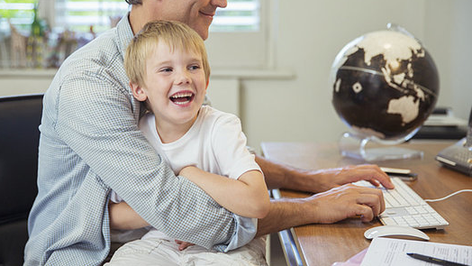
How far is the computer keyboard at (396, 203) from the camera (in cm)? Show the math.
Edge pixels: (353, 183), (448, 224)
Real size ≈ 24.1 cm
Size in pixels = √((448 − 353)² + (224 − 183)²) = 103 px
Focal length ≈ 570 px
Distance = focal length × real size ÷ size in pixels = 570 × 24.1 ÷ 103 = 133.4 cm
